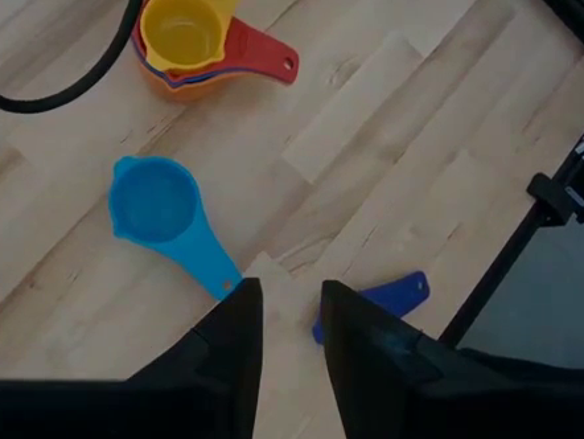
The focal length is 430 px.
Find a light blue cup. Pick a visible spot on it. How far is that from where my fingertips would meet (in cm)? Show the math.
Where the fingertips would meet: pixel (299, 303), depth ≈ 11.0 cm
Light blue cup: pixel (156, 202), depth ≈ 36.3 cm
Forward = object depth - fingertip depth = 36.3 - 11.0 = 25.3 cm
Right of the fingertips ≈ -9.7 cm
Down from the fingertips ≈ -4.1 cm
Total distance = sqrt(forward^2 + right^2 + down^2) = sqrt(25.3^2 + (-9.7)^2 + (-4.1)^2) = 27.4 cm
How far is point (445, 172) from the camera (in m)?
0.447
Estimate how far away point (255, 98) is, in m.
0.410
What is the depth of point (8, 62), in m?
0.367
